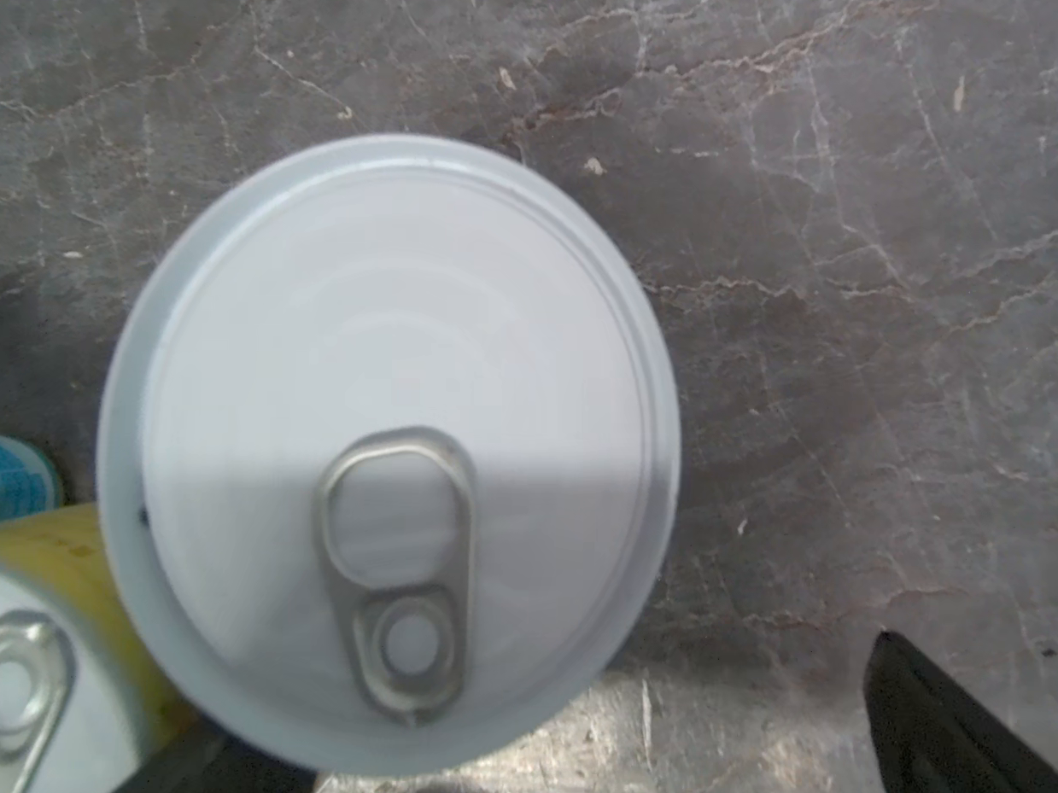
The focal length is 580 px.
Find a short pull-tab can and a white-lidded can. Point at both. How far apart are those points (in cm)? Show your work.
Short pull-tab can: at (414, 693), depth ≈ 7.2 cm
White-lidded can: at (391, 411), depth ≈ 7.5 cm
Offset in the image plane ≈ 3.3 cm
Depth offset = 7.5 - 7.2 = 0.3 cm
Total distance = √(offset in the image plane² + depth offset²) = √(3.3² + 0.3²) = 3.3 cm
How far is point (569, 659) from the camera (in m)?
0.071
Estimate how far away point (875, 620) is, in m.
0.126
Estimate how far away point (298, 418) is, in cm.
7.6
